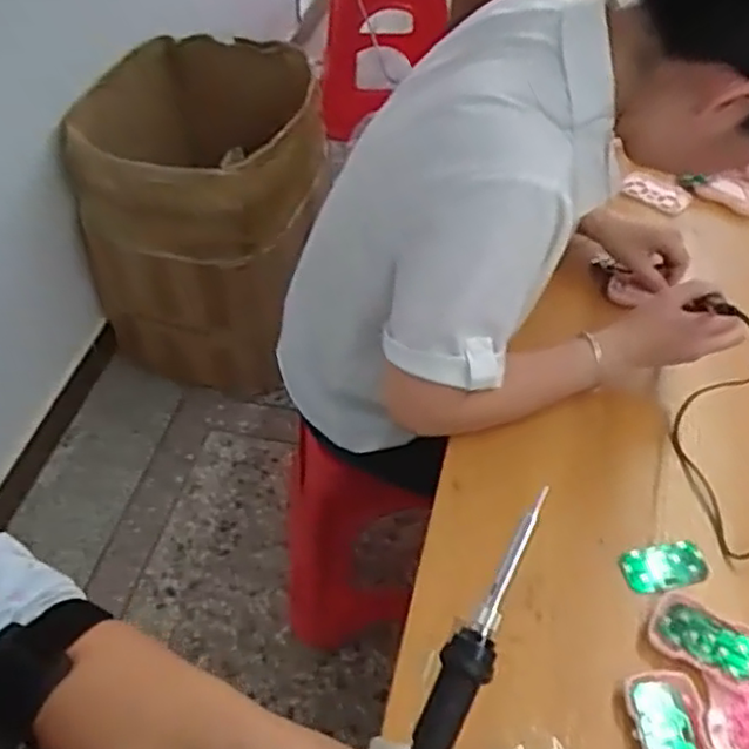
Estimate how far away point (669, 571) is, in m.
0.679
